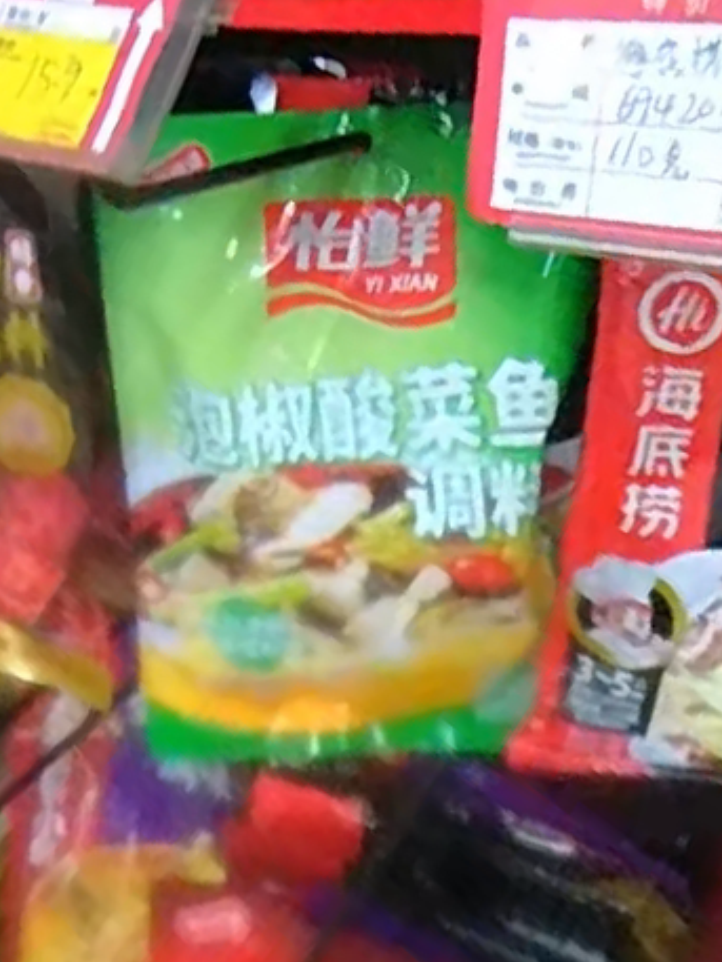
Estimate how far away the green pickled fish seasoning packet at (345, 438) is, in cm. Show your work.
Opposite edges: (333, 109), (333, 758)
True size ≈ 23.7 cm
Size in pixels = 758 - 109 = 649 px
Focal length ≈ 1180 px
Depth = focal length * true size / size in pixels = 1180 * 23.7 / 649 = 43.1 cm
